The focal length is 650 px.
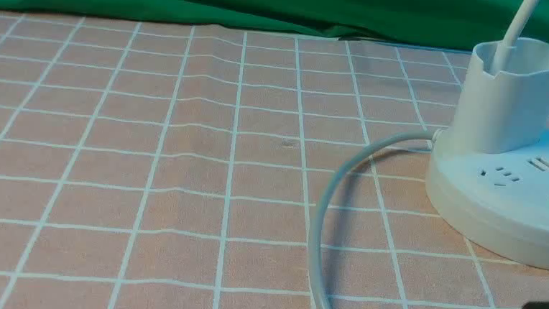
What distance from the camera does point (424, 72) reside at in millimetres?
578

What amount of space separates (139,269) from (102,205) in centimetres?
5.9

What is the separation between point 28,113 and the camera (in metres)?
0.454

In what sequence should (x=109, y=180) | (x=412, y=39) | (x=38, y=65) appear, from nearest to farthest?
(x=109, y=180) → (x=38, y=65) → (x=412, y=39)

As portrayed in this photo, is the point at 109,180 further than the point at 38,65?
No

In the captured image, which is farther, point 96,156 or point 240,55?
point 240,55

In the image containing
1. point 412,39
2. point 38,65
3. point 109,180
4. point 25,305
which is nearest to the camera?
point 25,305

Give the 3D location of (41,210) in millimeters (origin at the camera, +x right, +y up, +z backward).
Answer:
(-127, -31, -365)

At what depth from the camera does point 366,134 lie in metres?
0.472

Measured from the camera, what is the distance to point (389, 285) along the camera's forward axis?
0.334 metres

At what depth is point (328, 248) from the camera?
13.98 inches

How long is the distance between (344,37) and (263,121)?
19.8 cm

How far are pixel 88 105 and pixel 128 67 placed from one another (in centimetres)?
7.0

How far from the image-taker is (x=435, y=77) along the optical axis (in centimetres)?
57.2

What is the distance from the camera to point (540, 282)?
0.348 m

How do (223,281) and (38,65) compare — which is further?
(38,65)

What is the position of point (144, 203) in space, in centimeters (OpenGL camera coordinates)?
(-7.5, -2.8, -37.8)

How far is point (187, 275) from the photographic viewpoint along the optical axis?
32.9 cm

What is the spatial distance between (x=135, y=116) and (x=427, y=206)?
0.211m

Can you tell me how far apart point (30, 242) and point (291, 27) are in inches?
14.16

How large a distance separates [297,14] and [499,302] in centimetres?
37.4

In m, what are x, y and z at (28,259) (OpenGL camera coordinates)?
(-0.122, -0.052, -0.330)

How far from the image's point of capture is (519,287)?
13.48 inches
